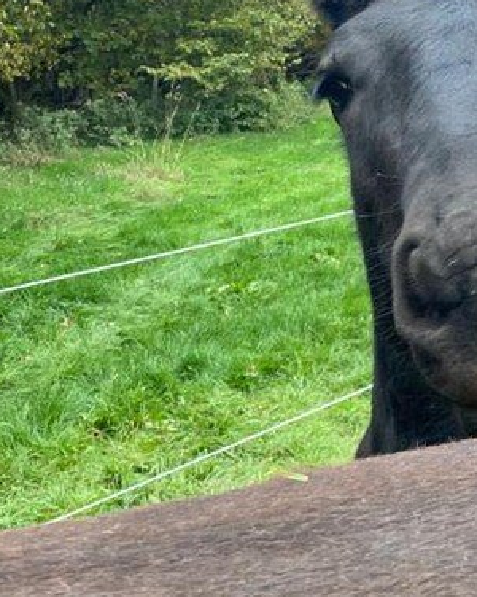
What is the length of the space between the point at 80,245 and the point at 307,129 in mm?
12086

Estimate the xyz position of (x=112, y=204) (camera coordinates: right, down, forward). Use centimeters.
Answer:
(-159, -120, 1342)

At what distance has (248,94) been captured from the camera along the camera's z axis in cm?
2341

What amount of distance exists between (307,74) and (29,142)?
28.4 ft

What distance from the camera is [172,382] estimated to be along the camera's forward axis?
6950mm

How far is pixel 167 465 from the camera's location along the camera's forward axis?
5.91 m

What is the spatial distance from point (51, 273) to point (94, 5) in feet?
46.5

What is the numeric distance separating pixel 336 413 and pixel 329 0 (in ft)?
9.89

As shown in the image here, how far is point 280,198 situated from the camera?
42.3 feet

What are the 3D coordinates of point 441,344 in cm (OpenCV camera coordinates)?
(56, 13, 282)

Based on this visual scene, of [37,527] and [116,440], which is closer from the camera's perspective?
[37,527]

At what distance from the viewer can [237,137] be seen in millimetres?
21675

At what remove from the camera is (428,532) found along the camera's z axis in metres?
1.29

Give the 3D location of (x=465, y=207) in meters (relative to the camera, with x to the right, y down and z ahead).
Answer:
(0.61, -0.24, 2.74)

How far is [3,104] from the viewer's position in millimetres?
23030

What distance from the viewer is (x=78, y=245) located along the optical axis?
36.2 ft

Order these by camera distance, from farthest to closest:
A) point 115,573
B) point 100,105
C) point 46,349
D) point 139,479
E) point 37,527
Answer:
point 100,105
point 46,349
point 139,479
point 37,527
point 115,573

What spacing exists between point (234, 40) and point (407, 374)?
66.7 feet

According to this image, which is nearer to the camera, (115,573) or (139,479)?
(115,573)

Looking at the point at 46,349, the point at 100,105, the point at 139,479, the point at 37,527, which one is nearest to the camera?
the point at 37,527

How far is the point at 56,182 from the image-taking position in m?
16.0

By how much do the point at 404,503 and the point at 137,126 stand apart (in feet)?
69.3

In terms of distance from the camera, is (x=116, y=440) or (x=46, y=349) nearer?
(x=116, y=440)
